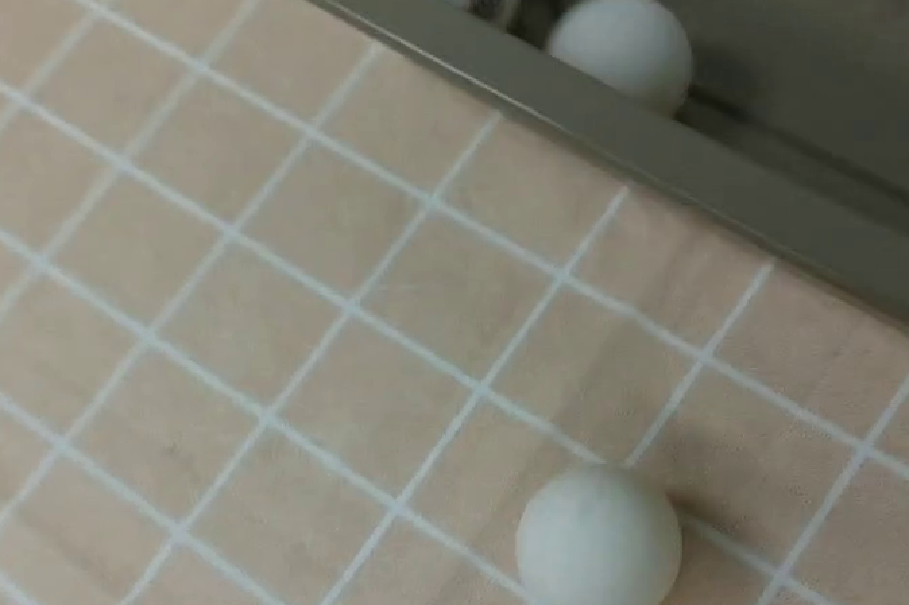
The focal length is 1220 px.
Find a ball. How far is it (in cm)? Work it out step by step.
Position in the image: (600, 527)
Edges: (531, 502), (665, 594)
Apparent size = √((665 - 531)² + (594 - 502)²) = 163 px
True size ≈ 3.8 cm
Depth = focal length × true size / apparent size = 1220 × 3.8 / 163 = 28.4 cm
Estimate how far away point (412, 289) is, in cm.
35.3
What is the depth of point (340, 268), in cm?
35.9
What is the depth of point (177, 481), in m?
0.347
